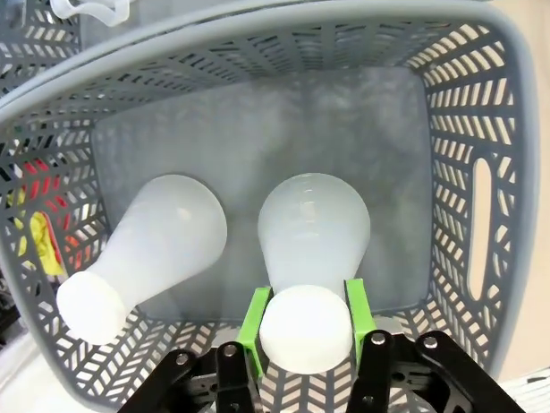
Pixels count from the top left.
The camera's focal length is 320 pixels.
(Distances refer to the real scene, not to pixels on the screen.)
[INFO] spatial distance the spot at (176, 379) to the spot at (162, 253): 4.2 inches
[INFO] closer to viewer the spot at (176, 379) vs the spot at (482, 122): The spot at (176, 379)
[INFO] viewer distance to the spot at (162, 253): 7.5 inches
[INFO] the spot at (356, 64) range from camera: 7.9 inches
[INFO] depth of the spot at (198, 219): 8.9 inches
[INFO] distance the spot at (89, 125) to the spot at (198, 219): 5.3 inches
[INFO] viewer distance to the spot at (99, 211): 10.5 inches
